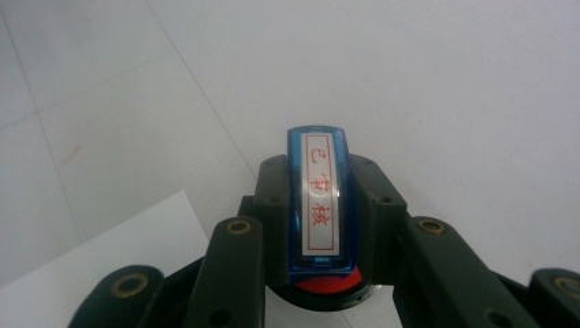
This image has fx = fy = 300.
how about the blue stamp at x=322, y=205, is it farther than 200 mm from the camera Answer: No.
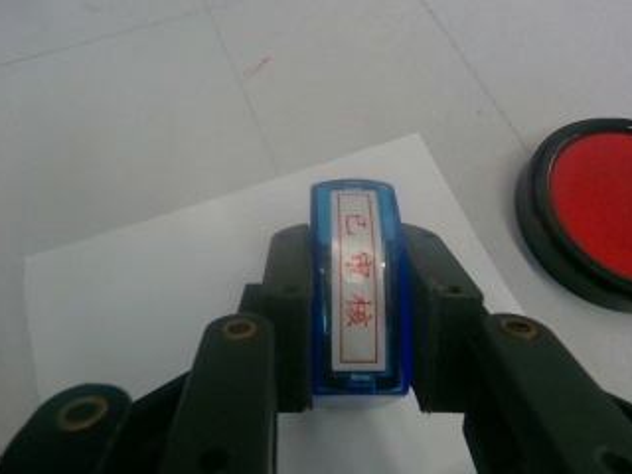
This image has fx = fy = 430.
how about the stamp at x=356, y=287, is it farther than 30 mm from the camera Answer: Yes.
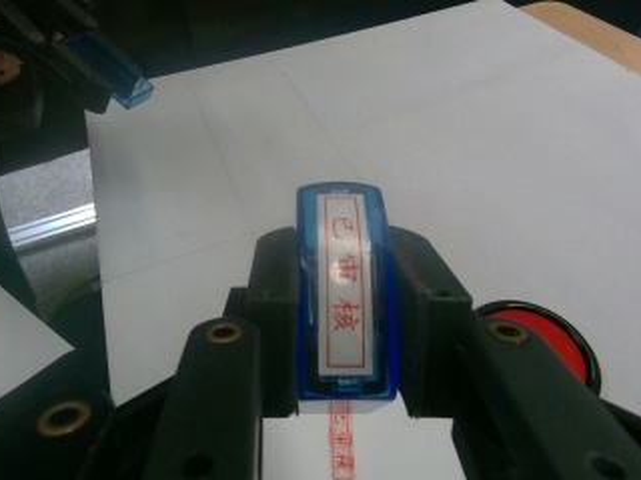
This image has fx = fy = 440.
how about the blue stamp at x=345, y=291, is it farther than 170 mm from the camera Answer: No.
